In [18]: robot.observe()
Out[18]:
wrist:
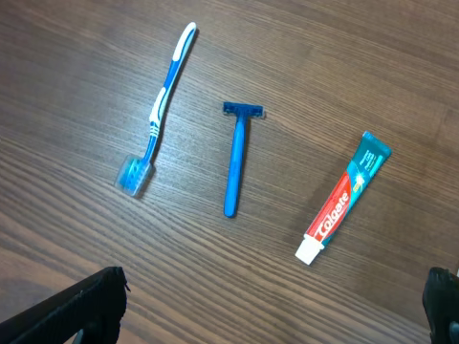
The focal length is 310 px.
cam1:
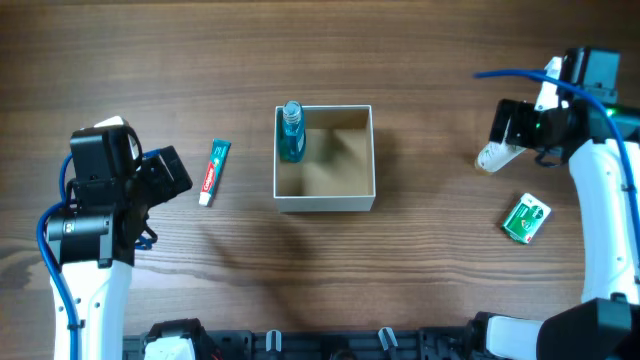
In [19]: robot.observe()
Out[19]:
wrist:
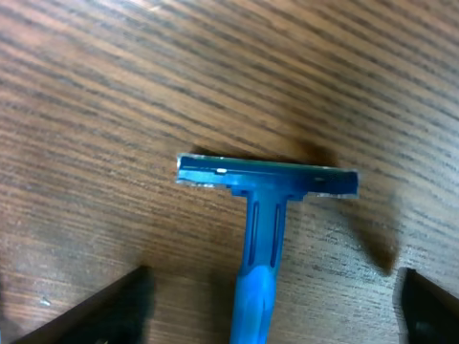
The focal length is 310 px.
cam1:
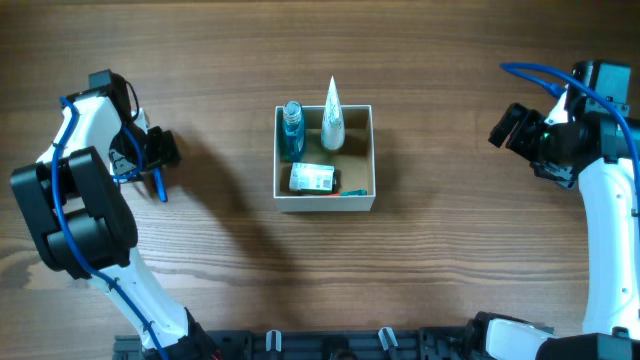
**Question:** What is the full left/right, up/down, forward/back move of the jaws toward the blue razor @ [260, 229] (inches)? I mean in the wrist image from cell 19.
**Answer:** 0.1 inches left, then 1.1 inches up, then 0.4 inches back.

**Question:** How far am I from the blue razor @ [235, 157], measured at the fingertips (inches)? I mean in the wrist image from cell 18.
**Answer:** 8.4 inches.

